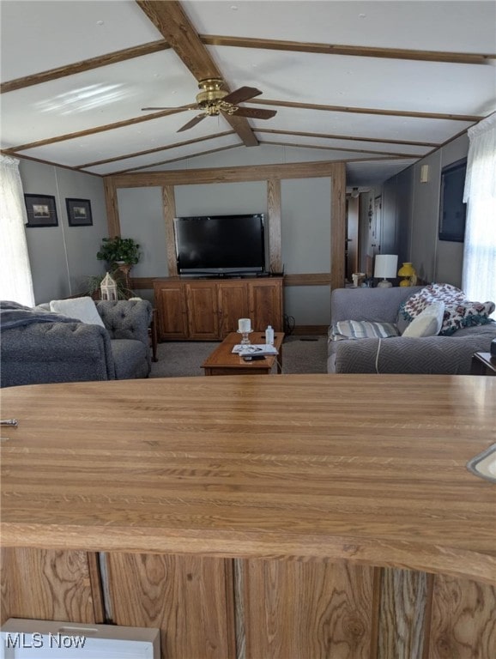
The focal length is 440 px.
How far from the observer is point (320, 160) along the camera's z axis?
571cm

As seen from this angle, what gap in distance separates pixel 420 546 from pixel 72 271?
5.31 meters

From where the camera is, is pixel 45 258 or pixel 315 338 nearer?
pixel 45 258

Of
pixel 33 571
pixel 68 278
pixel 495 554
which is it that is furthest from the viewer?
pixel 68 278

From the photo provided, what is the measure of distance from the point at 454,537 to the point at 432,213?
4837 mm

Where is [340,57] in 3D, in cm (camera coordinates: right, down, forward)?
(56, -164, 262)

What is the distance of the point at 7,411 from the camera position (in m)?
1.18

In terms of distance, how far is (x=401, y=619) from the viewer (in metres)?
0.75

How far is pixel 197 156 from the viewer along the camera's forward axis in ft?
19.5

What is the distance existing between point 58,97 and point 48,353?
1832 millimetres

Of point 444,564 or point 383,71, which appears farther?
point 383,71

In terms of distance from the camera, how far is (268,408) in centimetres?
109

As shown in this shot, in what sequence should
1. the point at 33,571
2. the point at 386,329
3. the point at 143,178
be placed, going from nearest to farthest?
the point at 33,571 → the point at 386,329 → the point at 143,178

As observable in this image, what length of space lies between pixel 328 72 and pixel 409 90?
23.7 inches

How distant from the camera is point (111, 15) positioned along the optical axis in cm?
219

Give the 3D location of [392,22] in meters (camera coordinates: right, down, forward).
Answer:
(0.70, -1.49, 2.12)

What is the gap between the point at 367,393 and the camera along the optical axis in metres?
1.17

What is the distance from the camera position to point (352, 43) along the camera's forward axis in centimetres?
242

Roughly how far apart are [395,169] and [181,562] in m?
6.65

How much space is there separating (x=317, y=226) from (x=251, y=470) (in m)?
5.41

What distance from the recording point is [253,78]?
130 inches

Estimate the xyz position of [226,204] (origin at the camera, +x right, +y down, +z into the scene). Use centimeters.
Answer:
(-29, -172, 602)
